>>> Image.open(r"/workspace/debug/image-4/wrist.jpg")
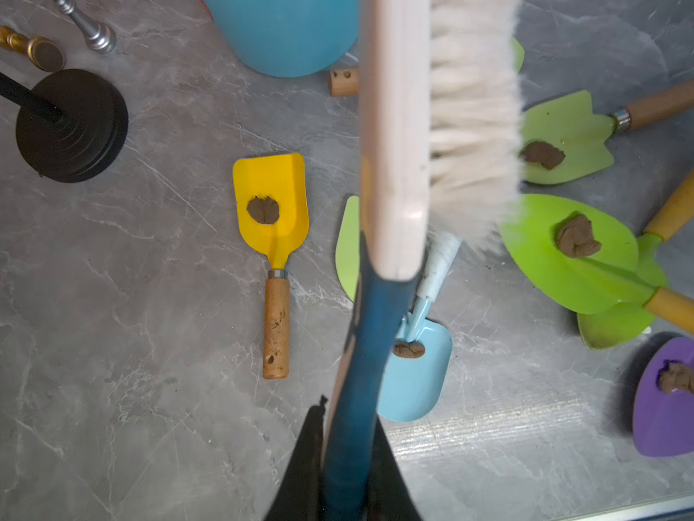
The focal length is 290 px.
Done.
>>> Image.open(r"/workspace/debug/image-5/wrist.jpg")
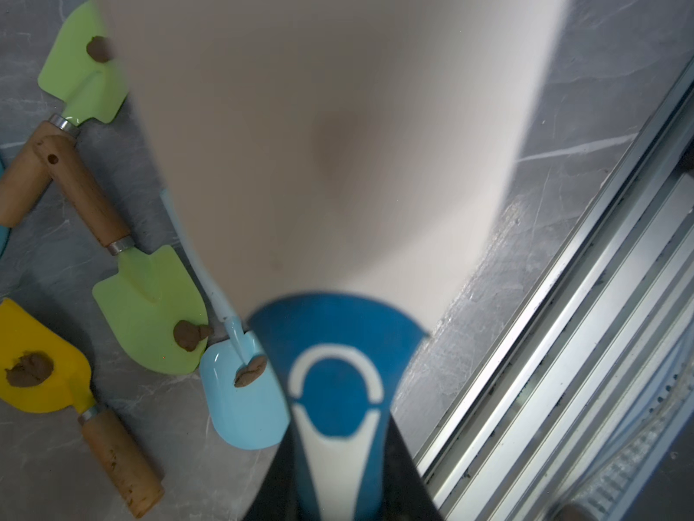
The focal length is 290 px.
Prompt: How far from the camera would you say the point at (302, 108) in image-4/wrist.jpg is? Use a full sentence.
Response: Relative to the camera, the point at (302, 108) in image-4/wrist.jpg sits at a depth of 298mm.

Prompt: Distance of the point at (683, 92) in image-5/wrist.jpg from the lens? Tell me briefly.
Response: The point at (683, 92) in image-5/wrist.jpg sits 238mm from the camera.

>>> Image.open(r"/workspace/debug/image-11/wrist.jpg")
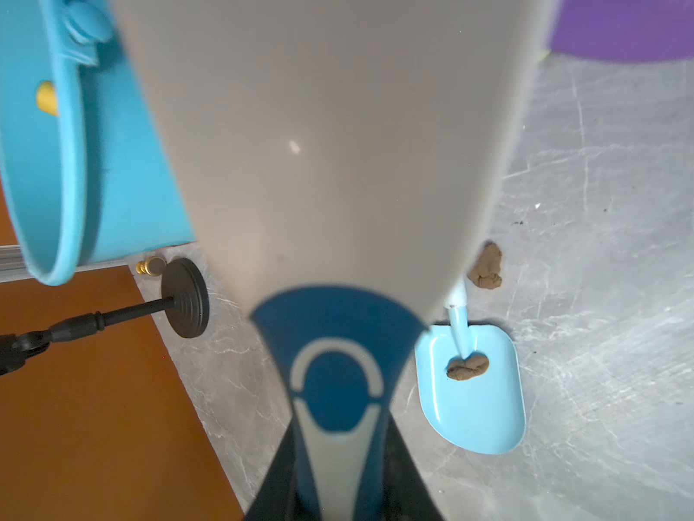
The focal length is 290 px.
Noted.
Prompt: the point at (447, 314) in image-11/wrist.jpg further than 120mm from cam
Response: Yes

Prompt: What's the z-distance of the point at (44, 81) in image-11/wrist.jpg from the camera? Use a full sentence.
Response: Measured from the camera, the point at (44, 81) in image-11/wrist.jpg is 244mm away.

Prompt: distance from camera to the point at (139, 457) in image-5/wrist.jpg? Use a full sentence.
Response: From the lens, the point at (139, 457) in image-5/wrist.jpg is about 231mm away.

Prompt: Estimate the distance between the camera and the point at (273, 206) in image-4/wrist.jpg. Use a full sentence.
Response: From where the picture was taken, the point at (273, 206) in image-4/wrist.jpg is about 275mm away.

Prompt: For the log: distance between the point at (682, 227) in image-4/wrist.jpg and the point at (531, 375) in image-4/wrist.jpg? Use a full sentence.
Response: The Euclidean distance from the point at (682, 227) in image-4/wrist.jpg to the point at (531, 375) in image-4/wrist.jpg measures 185mm.

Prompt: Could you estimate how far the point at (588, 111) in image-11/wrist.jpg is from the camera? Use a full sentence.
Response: The z-distance from the camera to the point at (588, 111) in image-11/wrist.jpg is 166mm.

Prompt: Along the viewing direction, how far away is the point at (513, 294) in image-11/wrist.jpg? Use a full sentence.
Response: Along the camera's viewing axis, the point at (513, 294) in image-11/wrist.jpg is 199mm out.

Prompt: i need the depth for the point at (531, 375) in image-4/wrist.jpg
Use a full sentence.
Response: The distance between the camera and the point at (531, 375) in image-4/wrist.jpg comes out to 259mm.

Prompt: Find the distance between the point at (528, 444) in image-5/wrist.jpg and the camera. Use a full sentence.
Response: The estimated depth of the point at (528, 444) in image-5/wrist.jpg from the camera is 249mm.

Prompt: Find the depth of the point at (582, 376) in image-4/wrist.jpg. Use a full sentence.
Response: The camera sees the point at (582, 376) in image-4/wrist.jpg at a depth of 257mm.

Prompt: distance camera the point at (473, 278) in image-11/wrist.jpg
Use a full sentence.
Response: The point at (473, 278) in image-11/wrist.jpg is at a depth of 207mm.

